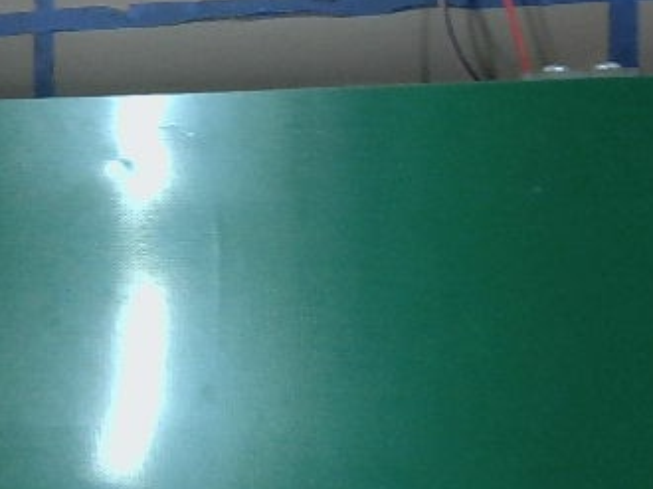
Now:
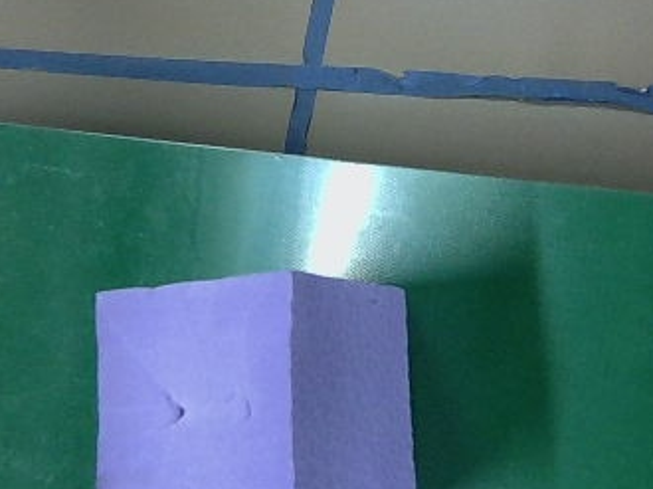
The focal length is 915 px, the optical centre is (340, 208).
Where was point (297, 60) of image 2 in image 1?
[30, 7]
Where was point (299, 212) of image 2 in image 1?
[42, 149]
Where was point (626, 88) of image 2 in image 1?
out of view
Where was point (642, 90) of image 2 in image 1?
out of view
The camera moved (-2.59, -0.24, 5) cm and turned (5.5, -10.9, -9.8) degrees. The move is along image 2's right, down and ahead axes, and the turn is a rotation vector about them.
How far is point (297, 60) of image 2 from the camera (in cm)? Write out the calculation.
Match in image 1: (30, 7)
Lens distortion: small
With the camera's turn undone = (30, 7) rotated by (-5.5, 10.9, 9.8) degrees = (246, 71)
Disparity in x = 246 - 297 = -51 px
Pixels from centre = 246 - 340 = -94 px
Depth = (focal length × move right - pixels from centre × move ahead) / disparity = (915 × (-2.59) - (-94) × 5) / (-51) = (-2369.85 - (-470)) / (-51) = -1899.85 / (-51) = 37.3 cm
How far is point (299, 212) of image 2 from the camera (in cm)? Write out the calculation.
Match in image 1: (42, 149)
Lens distortion: small
With the camera's turn undone = (42, 149) rotated by (-5.5, 10.9, 9.8) degrees = (232, 204)
Disparity in x = 232 - 299 = -67 px
Pixels from centre = 232 - 340 = -108 px
Depth = (focal length × move right - pixels from centre × move ahead) / disparity = (915 × (-2.59) - (-108) × 5) / (-67) = (-2369.85 - (-540)) / (-67) = -1829.85 / (-67) = 27.3 cm
